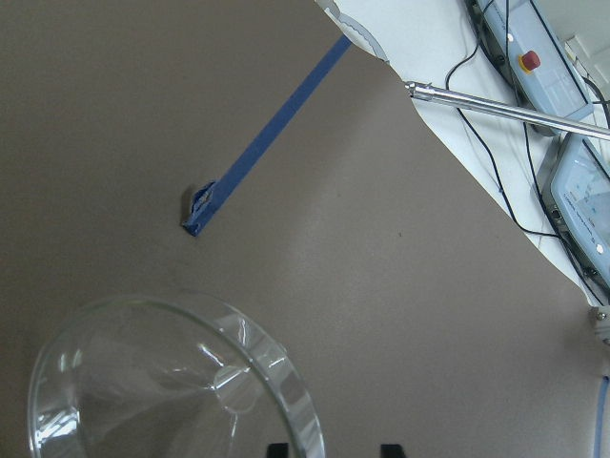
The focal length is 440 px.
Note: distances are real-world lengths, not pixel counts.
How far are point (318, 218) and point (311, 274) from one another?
0.04 meters

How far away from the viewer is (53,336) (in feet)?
0.63

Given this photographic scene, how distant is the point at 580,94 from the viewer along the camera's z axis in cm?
82.9

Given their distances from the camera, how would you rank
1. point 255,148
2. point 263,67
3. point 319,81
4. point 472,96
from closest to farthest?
point 255,148, point 263,67, point 319,81, point 472,96

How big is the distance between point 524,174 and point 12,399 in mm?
693

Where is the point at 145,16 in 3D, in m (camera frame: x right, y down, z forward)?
(-0.095, -0.127, 0.263)

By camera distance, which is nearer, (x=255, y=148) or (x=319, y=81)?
(x=255, y=148)

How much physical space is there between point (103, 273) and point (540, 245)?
0.62m

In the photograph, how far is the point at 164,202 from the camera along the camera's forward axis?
236 mm

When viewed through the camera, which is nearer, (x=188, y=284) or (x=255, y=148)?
(x=188, y=284)

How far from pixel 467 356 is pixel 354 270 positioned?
11.9 centimetres

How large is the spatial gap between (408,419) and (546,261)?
24.2cm

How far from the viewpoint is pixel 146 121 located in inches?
9.59

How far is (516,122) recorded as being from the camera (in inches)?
28.00

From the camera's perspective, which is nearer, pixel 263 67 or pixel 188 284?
pixel 188 284

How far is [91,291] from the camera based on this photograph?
0.20m

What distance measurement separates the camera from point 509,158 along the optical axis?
665mm

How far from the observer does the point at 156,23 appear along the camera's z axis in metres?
0.27

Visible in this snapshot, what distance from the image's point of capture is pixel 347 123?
33.2cm

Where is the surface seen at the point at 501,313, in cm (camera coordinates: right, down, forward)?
(16.5, 6.9, 37.2)

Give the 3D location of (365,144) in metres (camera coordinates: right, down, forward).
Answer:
(0.046, -0.066, 0.337)

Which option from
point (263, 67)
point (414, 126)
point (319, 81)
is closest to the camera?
point (263, 67)

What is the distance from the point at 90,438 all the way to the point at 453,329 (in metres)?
0.25
